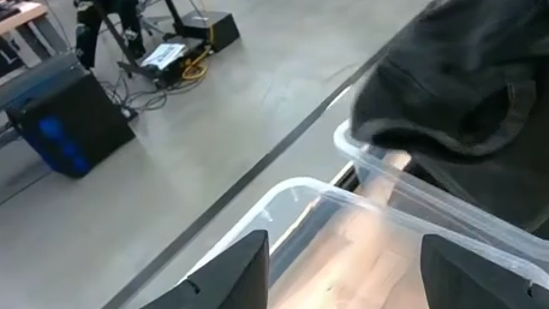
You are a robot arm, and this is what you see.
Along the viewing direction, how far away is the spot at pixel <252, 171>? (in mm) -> Roughly 2101 millimeters from the viewpoint.
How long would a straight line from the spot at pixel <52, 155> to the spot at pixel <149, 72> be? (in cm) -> It's about 111.6 centimeters.
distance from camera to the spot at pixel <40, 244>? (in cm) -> Maybe 220.4 centimeters.
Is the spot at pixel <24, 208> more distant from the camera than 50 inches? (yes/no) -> Yes
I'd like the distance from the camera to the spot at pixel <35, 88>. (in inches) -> It's about 97.3 inches away.
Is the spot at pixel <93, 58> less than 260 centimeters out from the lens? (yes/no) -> No
